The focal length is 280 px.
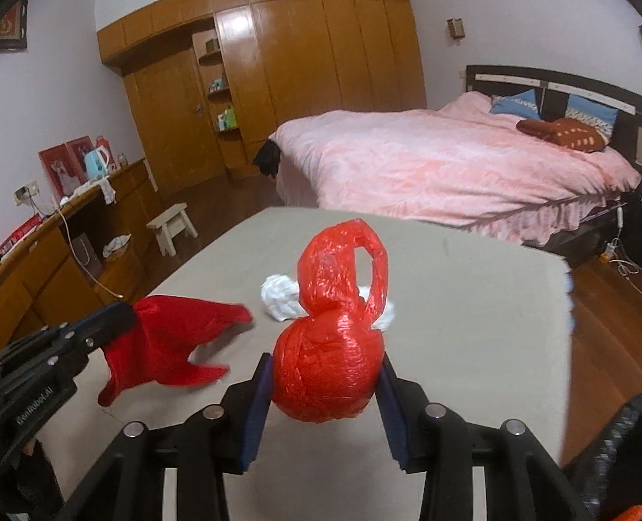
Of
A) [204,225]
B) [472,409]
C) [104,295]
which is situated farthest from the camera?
[204,225]

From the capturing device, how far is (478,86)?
202.3 cm

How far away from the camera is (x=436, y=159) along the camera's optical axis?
661 mm

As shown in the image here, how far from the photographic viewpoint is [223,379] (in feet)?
0.807

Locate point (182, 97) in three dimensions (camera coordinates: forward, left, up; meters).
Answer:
(2.769, 1.742, 2.127)

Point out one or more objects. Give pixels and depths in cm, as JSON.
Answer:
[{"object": "grey tabletop", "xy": [459, 305], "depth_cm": 27.2}, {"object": "stuffed red plastic bag", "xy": [330, 364], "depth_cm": 10.0}]

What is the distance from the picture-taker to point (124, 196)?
1.502m

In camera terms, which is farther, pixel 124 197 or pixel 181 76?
pixel 181 76

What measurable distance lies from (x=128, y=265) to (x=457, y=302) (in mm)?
1643

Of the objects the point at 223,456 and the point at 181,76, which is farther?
the point at 181,76

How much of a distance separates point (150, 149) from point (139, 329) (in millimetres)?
3829

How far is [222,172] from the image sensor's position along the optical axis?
3.421m

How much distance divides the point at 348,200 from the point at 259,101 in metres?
2.700

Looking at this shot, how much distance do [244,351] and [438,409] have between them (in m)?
0.240

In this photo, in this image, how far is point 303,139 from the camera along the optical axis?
1033 mm

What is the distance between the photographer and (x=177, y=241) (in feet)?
6.292

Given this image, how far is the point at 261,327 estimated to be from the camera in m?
0.300

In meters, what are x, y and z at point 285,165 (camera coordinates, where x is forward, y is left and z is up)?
(1.415, 0.188, 0.507)
